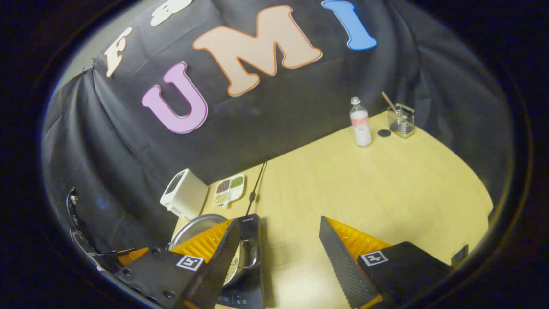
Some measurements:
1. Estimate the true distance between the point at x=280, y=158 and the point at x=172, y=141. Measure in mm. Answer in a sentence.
Between the point at x=280, y=158 and the point at x=172, y=141, the distance is 491 mm.
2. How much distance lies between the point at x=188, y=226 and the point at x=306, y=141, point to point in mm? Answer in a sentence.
The Euclidean distance from the point at x=188, y=226 to the point at x=306, y=141 measures 571 mm.
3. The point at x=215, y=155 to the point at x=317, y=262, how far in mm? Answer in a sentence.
The vector from the point at x=215, y=155 to the point at x=317, y=262 has a length of 588 mm.
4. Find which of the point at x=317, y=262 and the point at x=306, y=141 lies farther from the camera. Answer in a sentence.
Measured from the camera, the farther of the point at x=317, y=262 and the point at x=306, y=141 is the point at x=306, y=141.
